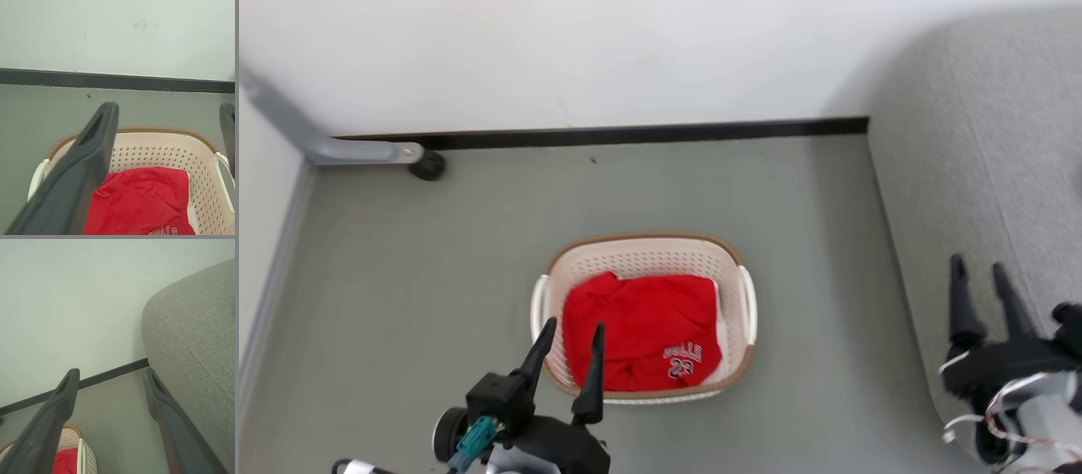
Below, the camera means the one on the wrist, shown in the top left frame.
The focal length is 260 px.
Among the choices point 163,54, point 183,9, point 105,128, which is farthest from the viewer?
point 163,54

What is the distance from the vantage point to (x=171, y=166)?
0.508 metres

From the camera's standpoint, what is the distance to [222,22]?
0.578 m

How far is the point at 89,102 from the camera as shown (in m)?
0.688

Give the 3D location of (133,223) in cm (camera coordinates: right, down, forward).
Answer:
(3.0, 18.8, 46.0)

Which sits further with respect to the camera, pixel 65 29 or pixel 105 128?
pixel 65 29

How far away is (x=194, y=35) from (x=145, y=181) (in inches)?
14.87

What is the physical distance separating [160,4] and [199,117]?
1.035 feet

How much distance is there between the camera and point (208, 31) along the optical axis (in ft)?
1.963

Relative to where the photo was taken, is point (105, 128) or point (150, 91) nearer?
point (105, 128)

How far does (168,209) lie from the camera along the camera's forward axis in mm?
475

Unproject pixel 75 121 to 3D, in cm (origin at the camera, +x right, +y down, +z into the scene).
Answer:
(-9.8, 1.0, 64.3)

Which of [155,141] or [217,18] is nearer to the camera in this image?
[155,141]

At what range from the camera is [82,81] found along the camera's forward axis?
0.708 metres

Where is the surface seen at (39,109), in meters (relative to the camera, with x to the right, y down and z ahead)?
(-0.186, -0.020, 0.659)

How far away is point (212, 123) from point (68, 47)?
1.387 feet

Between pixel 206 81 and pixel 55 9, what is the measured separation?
1.456ft

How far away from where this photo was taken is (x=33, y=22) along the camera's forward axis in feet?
1.933

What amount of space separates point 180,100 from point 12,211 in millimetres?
478

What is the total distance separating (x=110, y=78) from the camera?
703 mm

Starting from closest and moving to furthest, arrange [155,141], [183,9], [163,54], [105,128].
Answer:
[105,128]
[155,141]
[183,9]
[163,54]

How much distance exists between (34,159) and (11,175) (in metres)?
0.051

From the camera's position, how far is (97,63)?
26.33 inches
